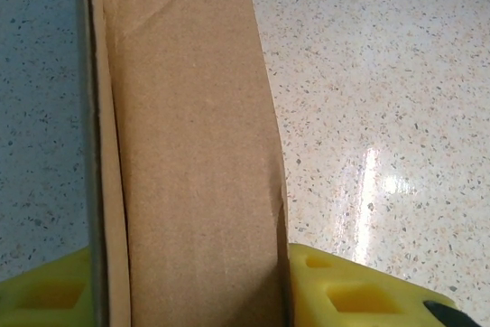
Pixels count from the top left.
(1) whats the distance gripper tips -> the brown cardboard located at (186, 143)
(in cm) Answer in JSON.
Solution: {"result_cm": 3.4}
